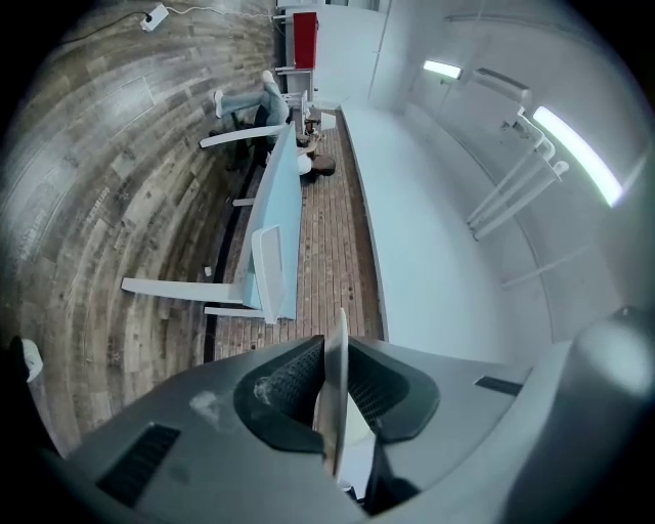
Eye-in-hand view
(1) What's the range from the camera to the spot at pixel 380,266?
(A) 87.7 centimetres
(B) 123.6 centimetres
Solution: (B)
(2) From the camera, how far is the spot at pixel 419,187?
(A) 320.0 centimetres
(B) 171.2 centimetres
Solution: (B)
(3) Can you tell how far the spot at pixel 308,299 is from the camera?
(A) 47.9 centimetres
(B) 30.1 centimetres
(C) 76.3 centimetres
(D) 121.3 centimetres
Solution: (D)
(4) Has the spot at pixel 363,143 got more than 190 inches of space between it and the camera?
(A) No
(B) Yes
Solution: (A)
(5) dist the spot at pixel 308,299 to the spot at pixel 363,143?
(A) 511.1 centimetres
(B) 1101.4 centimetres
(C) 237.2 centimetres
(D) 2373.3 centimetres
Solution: (C)
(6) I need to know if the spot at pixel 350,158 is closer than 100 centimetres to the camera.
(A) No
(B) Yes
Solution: (A)
